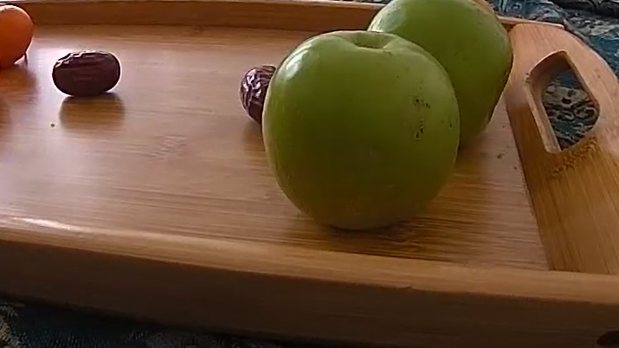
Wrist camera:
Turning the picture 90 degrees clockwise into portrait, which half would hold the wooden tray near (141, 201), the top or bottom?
top

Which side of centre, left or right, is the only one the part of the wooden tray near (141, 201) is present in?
left

